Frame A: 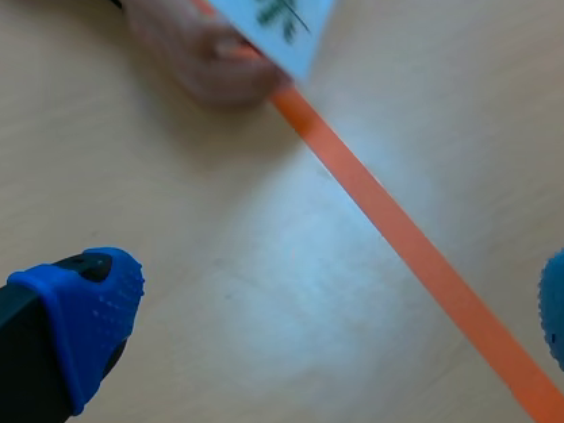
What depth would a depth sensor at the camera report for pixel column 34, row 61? Around 37.0 centimeters.
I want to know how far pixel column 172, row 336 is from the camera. Looks like 26.3 centimeters.
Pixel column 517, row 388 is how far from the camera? The depth is 24.1 centimeters.
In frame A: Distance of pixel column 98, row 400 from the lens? It's about 24.7 centimeters away.
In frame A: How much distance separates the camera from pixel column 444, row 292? Somewhere near 26.8 centimeters.
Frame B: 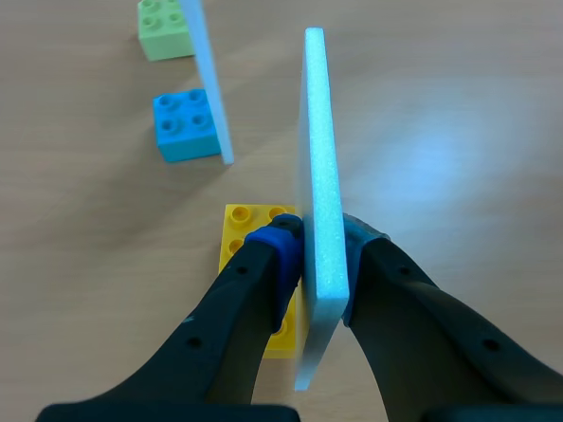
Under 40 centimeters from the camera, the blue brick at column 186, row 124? yep
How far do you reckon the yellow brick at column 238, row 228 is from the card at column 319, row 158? 8.5 centimeters
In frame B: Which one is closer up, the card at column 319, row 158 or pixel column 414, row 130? The closer one is the card at column 319, row 158.
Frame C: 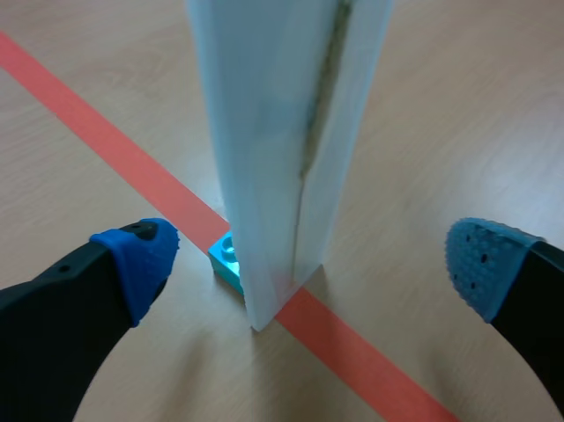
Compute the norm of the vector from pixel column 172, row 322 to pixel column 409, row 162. It's about 14.7 centimeters.
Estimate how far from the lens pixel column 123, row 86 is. 21.5 centimeters from the camera.
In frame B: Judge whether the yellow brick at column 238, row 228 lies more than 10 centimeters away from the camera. yep
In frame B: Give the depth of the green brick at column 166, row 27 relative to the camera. Maybe 22.7 centimeters.
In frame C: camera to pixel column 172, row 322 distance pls The camera is 14.5 centimeters from pixel column 172, row 322.
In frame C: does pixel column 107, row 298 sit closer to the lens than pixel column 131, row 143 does yep
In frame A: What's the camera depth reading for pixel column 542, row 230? Close to 28.4 centimeters.
